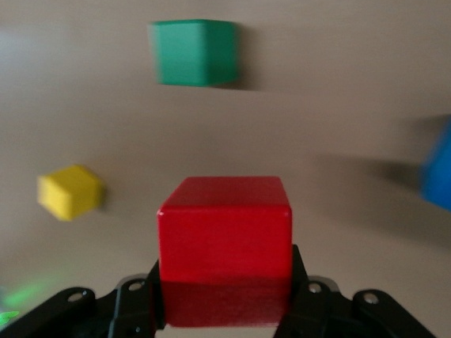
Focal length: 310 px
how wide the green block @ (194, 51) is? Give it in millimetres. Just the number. 46
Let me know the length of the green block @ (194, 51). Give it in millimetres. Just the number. 66
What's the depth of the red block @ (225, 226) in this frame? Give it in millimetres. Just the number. 114
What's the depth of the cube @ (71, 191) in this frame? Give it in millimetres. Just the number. 381
